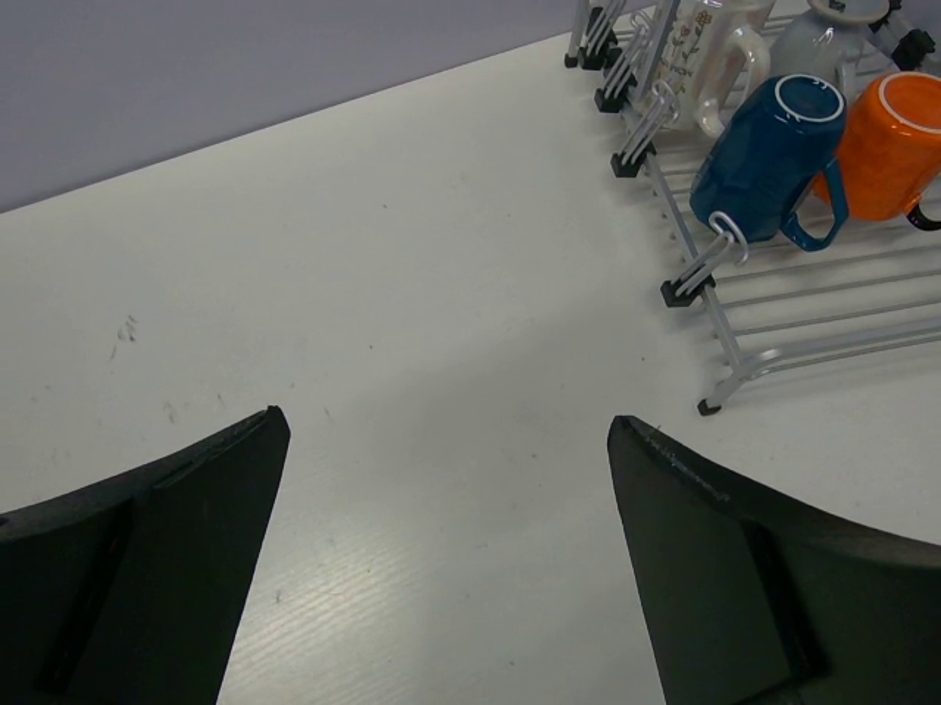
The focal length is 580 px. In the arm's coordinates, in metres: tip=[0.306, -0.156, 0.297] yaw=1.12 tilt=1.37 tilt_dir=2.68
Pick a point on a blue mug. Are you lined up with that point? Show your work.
Blue mug: pixel (780, 140)
Where the gripper would land, going straight down: (446, 571)
Offset right in the picture ≈ 0.223 m
Offset up in the picture ≈ 0.268 m
Picture right, in the arm's axes = (cos(yaw), sin(yaw)) = (cos(1.12), sin(1.12)) = (0.436, 0.900)
Picture up, in the arm's axes = (-sin(yaw), cos(yaw)) = (-0.900, 0.436)
Move = offset right × picture right + offset up × picture up = 0.223 × (0.436, 0.900) + 0.268 × (-0.900, 0.436) = (-0.144, 0.318) m
Target = tip + move = (0.306, -0.156) + (-0.144, 0.318) = (0.162, 0.162) m
Distance to move = √((-0.144)² + 0.318²) = 0.349 m
Lined up (within 0.02 m)? 0.349 ≥ 0.02, so no
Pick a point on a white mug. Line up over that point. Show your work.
White mug: pixel (713, 40)
Where the gripper would land, going straight down: (446, 571)
Offset right in the picture ≈ 0.199 m
Offset up in the picture ≈ 0.381 m
Picture right, in the arm's axes = (cos(yaw), sin(yaw)) = (cos(1.12), sin(1.12)) = (0.436, 0.900)
Picture up, in the arm's axes = (-sin(yaw), cos(yaw)) = (-0.900, 0.436)
Move = offset right × picture right + offset up × picture up = 0.199 × (0.436, 0.900) + 0.381 × (-0.900, 0.436) = (-0.256, 0.345) m
Target = tip + move = (0.306, -0.156) + (-0.256, 0.345) = (0.050, 0.189) m
Distance to move = √((-0.256)² + 0.345²) = 0.430 m
Lined up already (within 0.02 m)? 0.430 ≥ 0.02, so no
